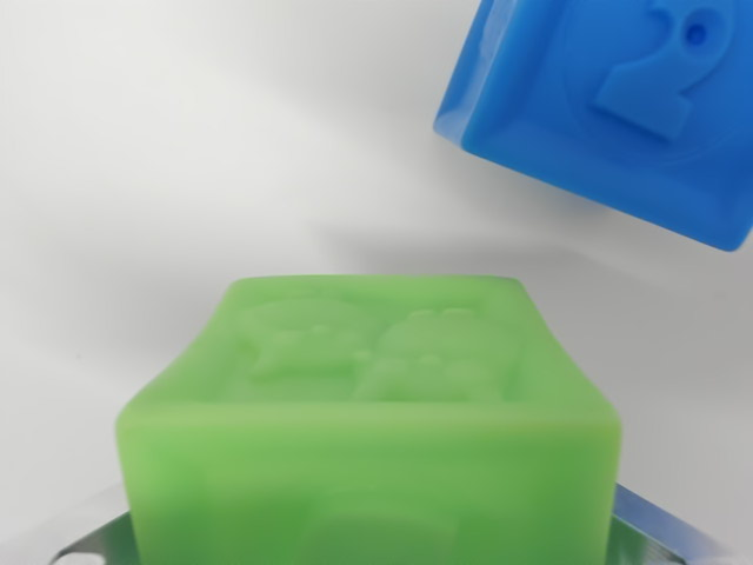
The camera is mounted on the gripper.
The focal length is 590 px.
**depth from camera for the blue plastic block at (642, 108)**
10.0 cm.

